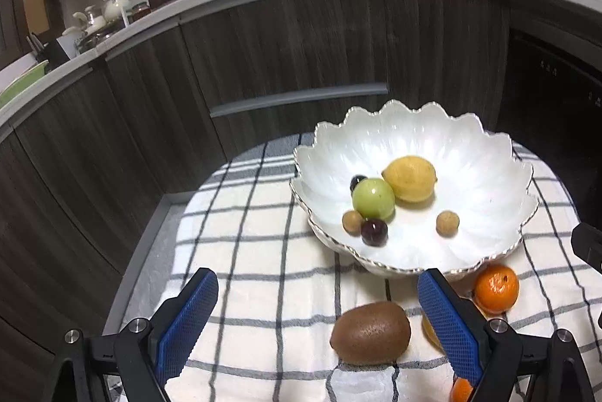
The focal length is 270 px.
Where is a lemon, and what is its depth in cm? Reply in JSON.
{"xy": [410, 178], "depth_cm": 28.3}
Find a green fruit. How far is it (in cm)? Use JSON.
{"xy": [373, 197], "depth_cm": 28.0}
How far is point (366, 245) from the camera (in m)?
0.277
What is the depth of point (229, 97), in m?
0.789
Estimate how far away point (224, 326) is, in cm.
23.6
